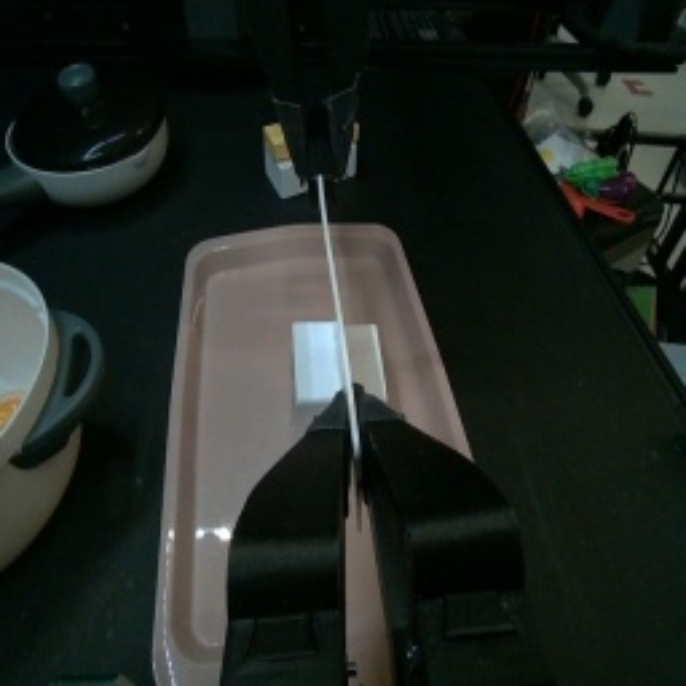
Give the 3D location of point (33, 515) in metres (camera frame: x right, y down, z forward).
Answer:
(-0.132, 0.054, 0.176)

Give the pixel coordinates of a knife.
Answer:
(338, 301)

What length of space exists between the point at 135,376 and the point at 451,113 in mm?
375

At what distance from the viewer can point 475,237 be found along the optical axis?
1.100ft

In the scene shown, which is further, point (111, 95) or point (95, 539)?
point (111, 95)

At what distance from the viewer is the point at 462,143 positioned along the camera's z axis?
41.8cm

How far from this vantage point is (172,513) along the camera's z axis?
0.622 feet

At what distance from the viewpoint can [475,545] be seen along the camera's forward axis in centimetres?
7.2

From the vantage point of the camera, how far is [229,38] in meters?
0.463

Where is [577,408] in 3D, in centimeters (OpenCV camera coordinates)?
(13.8, 2.8, 24.7)

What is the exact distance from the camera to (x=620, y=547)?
204 millimetres

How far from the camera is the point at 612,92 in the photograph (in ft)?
9.454

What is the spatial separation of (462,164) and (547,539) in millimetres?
277

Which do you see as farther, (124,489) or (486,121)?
(486,121)

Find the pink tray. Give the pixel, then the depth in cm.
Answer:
(231, 432), 22.6 cm

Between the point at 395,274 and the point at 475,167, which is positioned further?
the point at 475,167

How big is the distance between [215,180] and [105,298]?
0.125m

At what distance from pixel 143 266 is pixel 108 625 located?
7.21 inches

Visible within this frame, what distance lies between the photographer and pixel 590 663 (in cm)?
17.6
